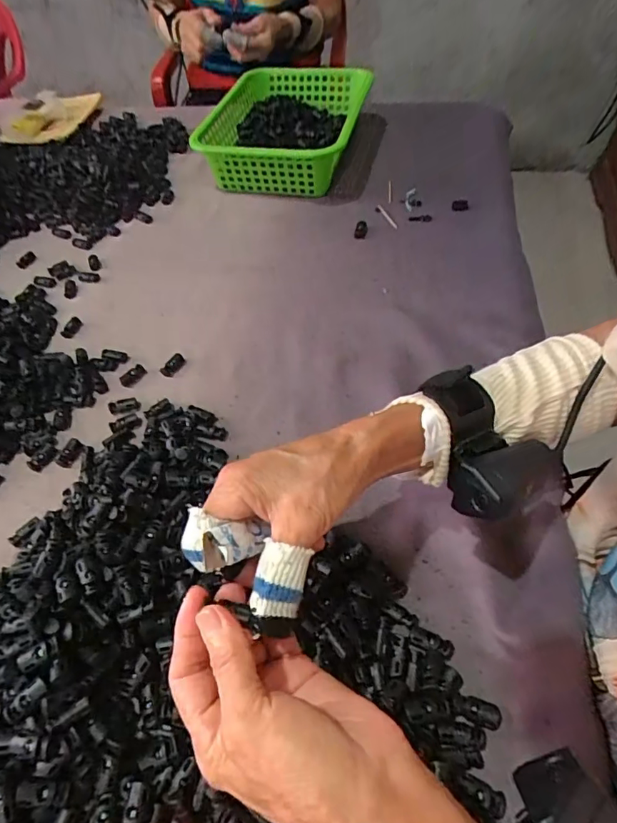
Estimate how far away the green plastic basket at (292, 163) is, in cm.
74.3
